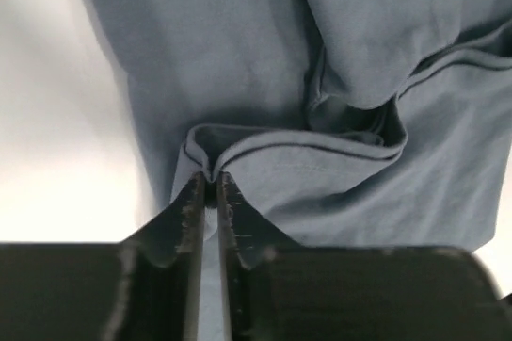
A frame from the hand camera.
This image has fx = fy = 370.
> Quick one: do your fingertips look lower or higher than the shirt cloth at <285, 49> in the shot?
The fingertips are lower in the shot.
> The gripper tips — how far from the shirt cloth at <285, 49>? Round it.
Something like 6cm.
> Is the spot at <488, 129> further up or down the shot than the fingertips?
In the shot, the spot at <488, 129> appears further up.
